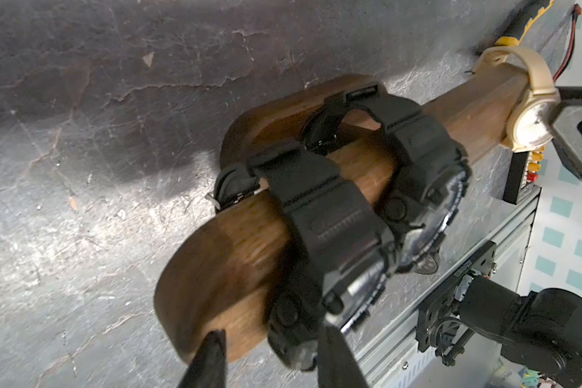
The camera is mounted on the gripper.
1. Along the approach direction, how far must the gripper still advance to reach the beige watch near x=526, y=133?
about 14.4 cm
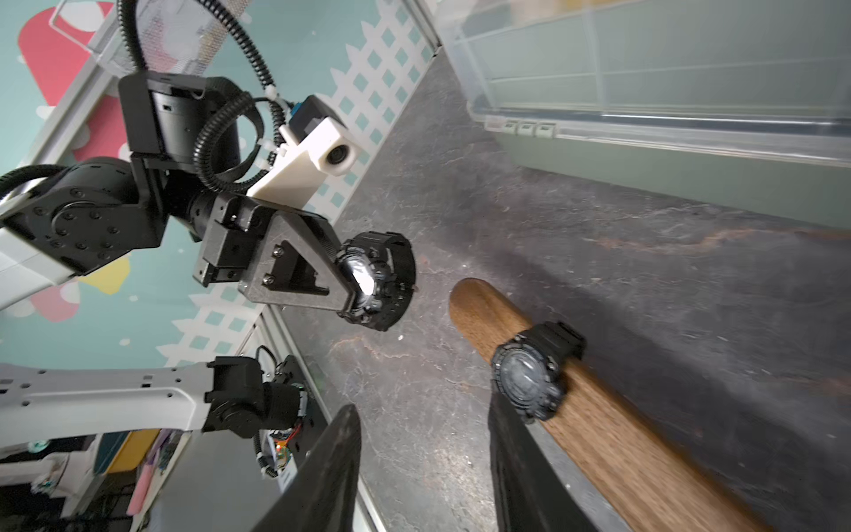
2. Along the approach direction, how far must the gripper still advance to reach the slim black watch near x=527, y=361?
about 10.1 cm
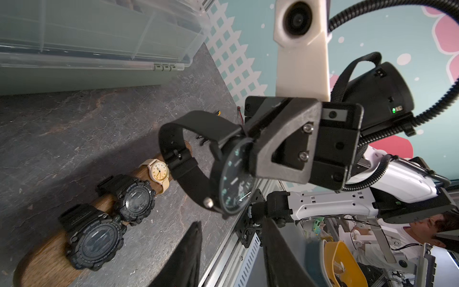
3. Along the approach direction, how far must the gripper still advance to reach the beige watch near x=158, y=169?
about 15.4 cm
